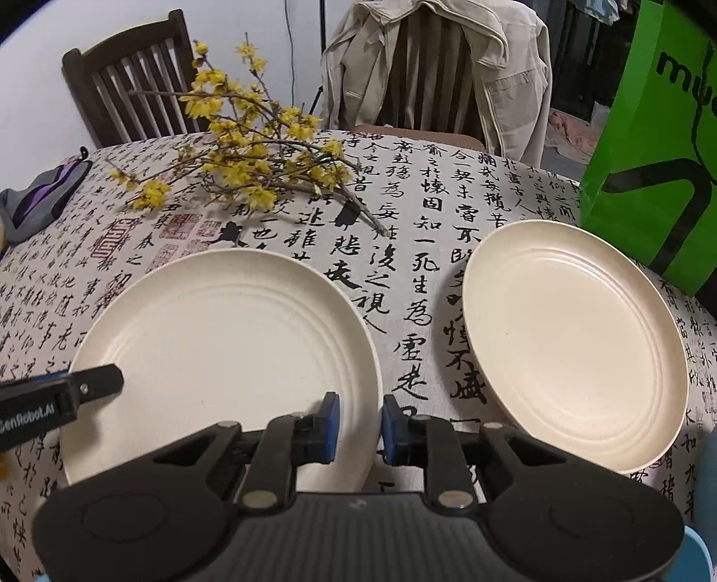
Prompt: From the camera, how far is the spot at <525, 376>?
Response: 19.2 cm.

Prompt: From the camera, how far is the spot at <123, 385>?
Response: 15.6 cm.

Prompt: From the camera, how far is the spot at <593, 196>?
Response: 26.0 cm.

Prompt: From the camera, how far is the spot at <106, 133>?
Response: 49.5 cm.

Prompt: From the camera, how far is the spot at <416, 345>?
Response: 20.4 cm.

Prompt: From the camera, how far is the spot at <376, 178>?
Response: 30.5 cm.

